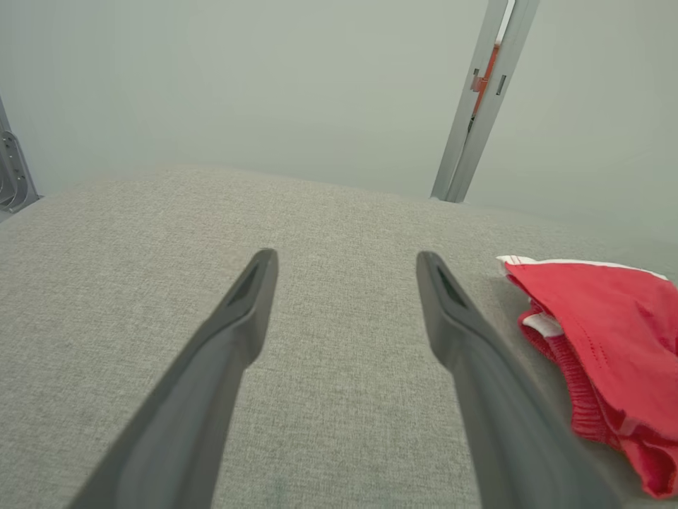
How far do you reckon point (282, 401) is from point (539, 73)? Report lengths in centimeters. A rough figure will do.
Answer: roughly 70 centimetres
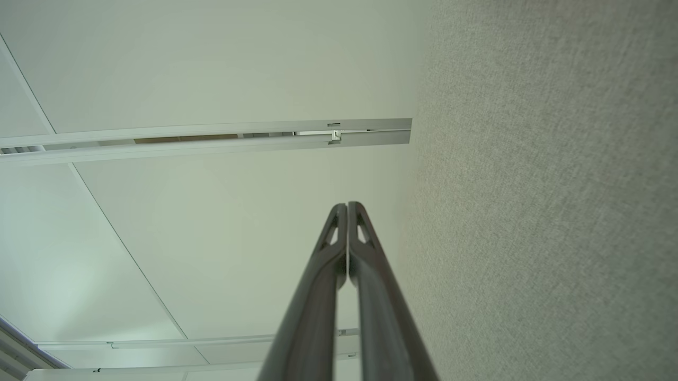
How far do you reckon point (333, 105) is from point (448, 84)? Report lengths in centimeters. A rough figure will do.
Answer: roughly 46 centimetres
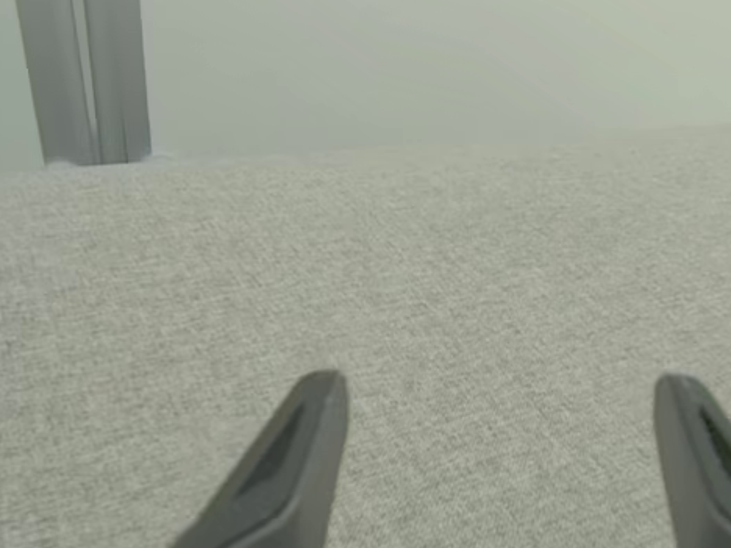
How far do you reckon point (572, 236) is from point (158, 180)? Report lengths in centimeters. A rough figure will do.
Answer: roughly 16 centimetres
